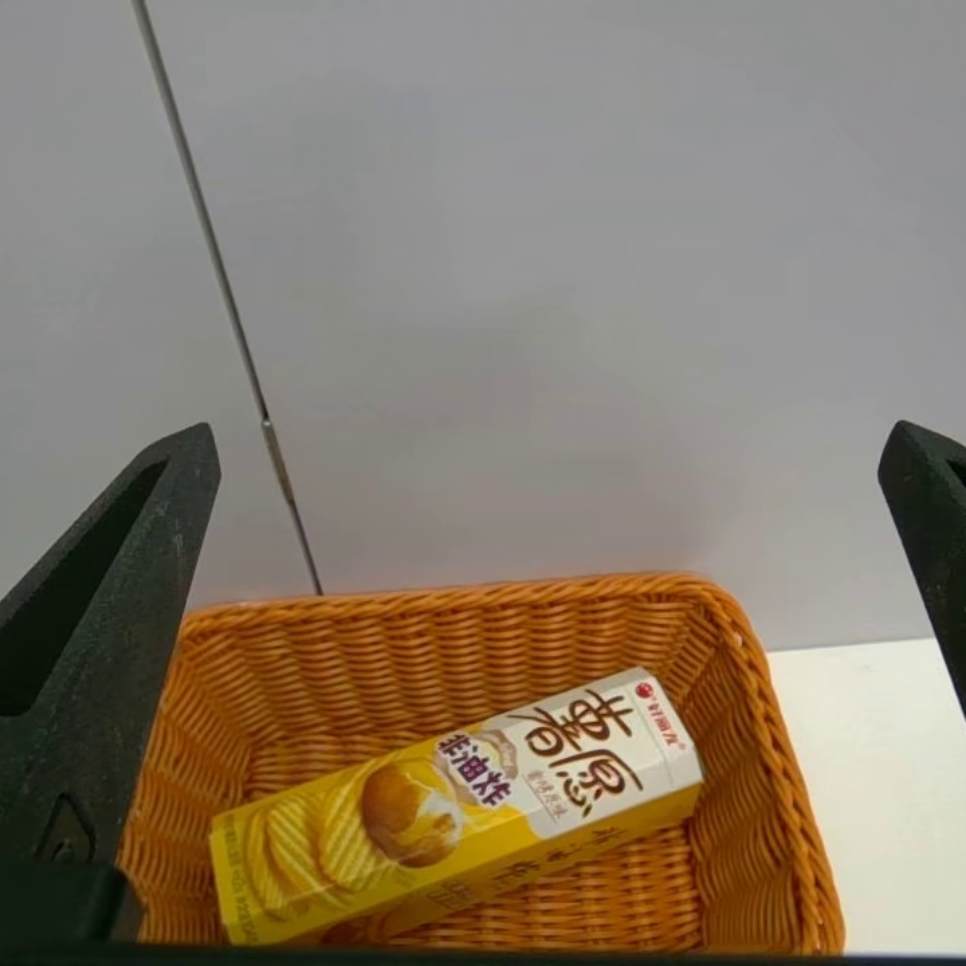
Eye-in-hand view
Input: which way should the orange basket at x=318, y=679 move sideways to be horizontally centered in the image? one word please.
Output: Right
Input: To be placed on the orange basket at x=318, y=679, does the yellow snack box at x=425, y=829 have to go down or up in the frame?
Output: Up
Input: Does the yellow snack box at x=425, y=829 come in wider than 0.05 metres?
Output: Yes
